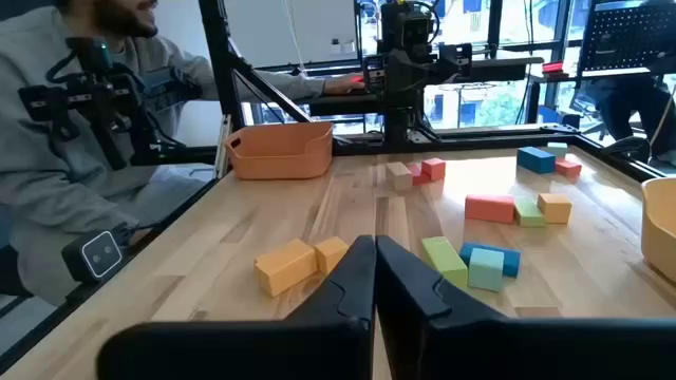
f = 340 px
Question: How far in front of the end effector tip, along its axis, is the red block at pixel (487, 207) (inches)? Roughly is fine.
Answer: 13

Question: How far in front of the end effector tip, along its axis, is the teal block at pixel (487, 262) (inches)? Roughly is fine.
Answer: 8

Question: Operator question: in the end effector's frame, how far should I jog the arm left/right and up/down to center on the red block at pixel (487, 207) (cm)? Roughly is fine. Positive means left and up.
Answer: [-18, -12]

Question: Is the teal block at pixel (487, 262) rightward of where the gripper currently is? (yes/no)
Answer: Yes

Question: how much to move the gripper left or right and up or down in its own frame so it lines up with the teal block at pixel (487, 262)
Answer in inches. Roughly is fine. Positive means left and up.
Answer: [-5, -5]

